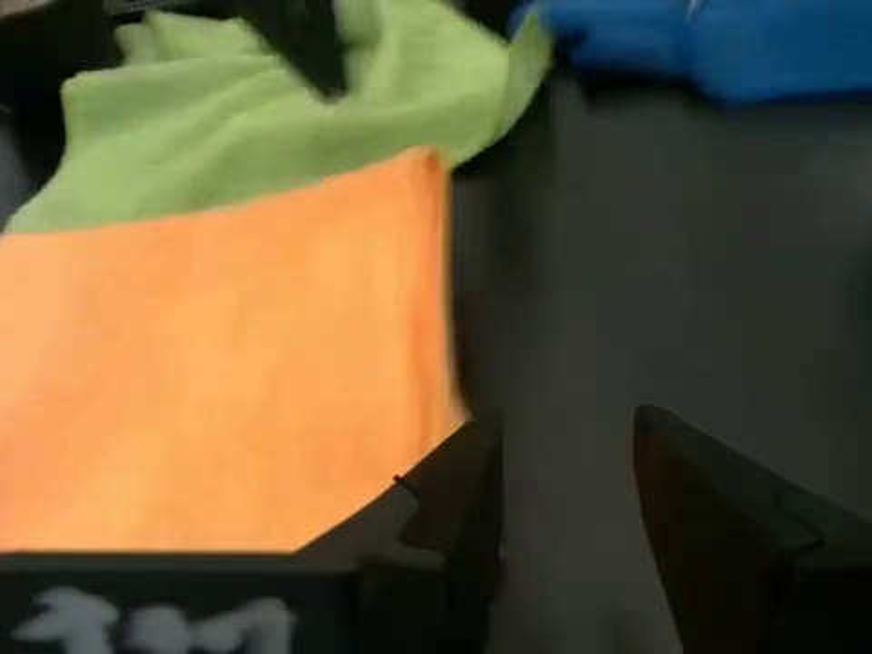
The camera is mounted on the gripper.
Do you know how far the fingertips are from the cloth near (204,129)? Reply in plain English.

The cloth near (204,129) lies roughly 293 millimetres from the fingertips.

